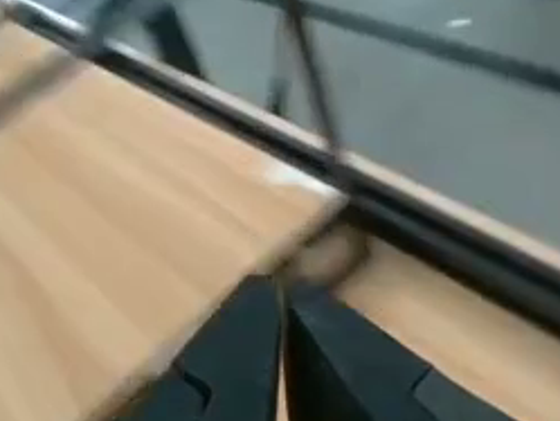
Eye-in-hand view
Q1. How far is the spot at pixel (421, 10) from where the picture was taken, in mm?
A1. The camera is 2103 millimeters from the spot at pixel (421, 10).

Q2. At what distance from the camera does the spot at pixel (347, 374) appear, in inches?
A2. Around 3 inches.

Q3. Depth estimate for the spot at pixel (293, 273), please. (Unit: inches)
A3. 14 inches from the camera.

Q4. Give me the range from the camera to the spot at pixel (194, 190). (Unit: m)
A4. The camera is 0.38 meters from the spot at pixel (194, 190).

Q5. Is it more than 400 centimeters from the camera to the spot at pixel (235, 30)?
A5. No

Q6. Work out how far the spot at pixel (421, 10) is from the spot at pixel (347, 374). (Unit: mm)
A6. It's about 2149 millimeters.

